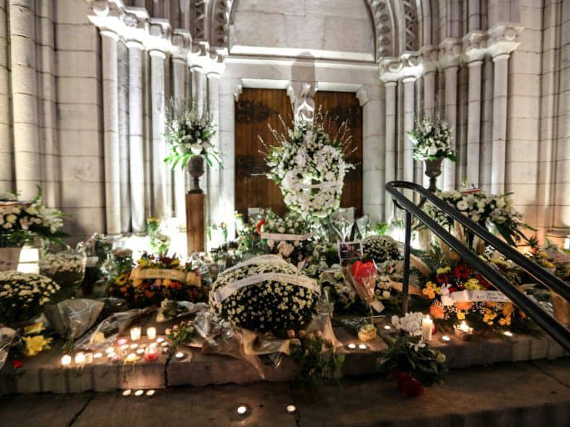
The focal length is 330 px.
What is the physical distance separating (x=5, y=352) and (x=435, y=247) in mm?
3516

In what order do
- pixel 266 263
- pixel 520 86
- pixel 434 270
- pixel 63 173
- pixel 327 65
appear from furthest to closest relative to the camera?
pixel 327 65, pixel 520 86, pixel 63 173, pixel 434 270, pixel 266 263

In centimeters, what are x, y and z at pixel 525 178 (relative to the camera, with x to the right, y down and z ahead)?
(412, -61, 558)

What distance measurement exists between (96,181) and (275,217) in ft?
8.13

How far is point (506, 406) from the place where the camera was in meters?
1.75

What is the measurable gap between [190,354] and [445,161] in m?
5.80

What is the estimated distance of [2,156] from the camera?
3904mm

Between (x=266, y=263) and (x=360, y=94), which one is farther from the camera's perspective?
(x=360, y=94)

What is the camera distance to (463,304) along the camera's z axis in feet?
7.99

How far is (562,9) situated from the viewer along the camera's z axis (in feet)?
17.6

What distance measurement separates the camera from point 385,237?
4.75 m

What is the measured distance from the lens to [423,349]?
2004 millimetres

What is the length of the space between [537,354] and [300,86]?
5989 mm

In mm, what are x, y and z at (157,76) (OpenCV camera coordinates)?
(-2071, -2232, 5404)

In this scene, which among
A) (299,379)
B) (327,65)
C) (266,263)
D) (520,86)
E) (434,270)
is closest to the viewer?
(299,379)

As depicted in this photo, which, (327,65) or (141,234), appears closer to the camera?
(141,234)

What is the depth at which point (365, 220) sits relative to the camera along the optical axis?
6.59 meters

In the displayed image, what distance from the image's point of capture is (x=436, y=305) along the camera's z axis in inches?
98.8

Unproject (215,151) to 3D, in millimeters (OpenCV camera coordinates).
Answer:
(-1254, -1130, 6017)

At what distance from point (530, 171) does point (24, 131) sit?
7.46 m

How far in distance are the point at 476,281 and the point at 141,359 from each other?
8.00ft

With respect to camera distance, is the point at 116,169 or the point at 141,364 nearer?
the point at 141,364

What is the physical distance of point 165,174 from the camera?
5.69 metres
